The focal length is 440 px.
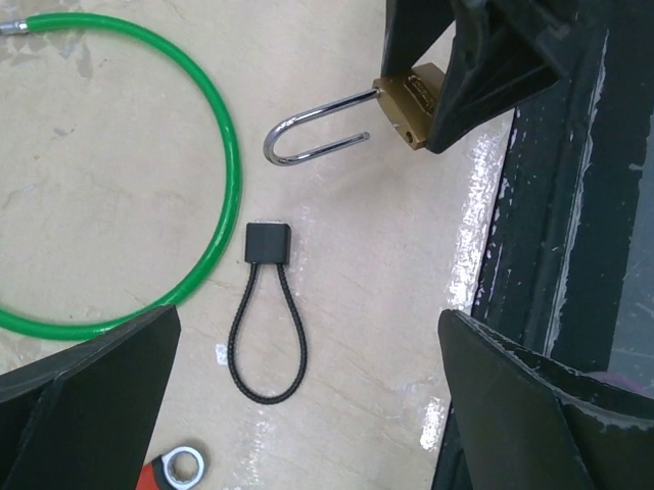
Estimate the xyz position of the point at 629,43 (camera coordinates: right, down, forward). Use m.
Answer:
(0.267, -0.178, 0.381)

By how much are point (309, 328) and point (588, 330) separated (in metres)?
0.22

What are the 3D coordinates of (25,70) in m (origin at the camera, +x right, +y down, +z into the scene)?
(-0.263, -0.152, 0.381)

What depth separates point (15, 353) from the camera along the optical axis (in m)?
0.34

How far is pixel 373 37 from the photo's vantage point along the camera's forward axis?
0.39 metres

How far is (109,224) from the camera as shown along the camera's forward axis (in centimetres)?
35.9

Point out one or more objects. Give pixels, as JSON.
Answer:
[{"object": "black cable lock", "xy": [267, 245]}]

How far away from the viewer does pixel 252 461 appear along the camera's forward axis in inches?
12.94

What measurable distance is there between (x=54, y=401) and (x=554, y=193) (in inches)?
14.73

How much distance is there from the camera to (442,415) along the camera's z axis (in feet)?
1.10

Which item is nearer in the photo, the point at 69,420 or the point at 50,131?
the point at 69,420

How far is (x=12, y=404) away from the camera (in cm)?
7.2

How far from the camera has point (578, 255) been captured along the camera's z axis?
350 millimetres

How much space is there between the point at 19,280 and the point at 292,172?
0.24m

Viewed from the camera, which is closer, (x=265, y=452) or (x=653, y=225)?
(x=265, y=452)

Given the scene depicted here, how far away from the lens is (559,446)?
72 mm

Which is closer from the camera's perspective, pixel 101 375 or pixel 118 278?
pixel 101 375

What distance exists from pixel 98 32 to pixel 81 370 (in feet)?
1.30
